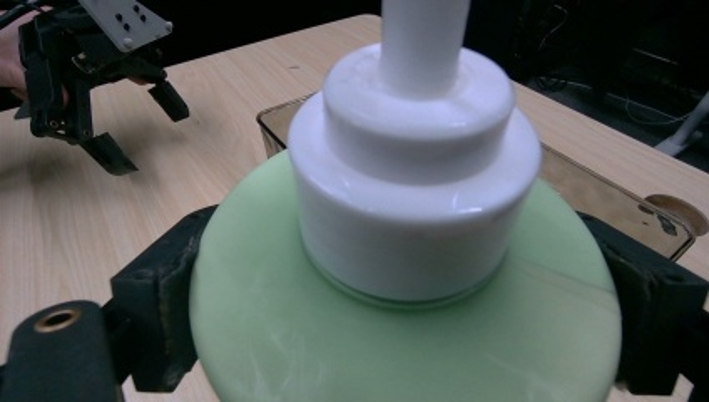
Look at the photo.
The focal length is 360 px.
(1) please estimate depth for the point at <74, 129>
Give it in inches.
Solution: 11.0
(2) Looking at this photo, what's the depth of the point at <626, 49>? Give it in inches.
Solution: 55.6
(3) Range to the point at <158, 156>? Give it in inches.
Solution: 14.9
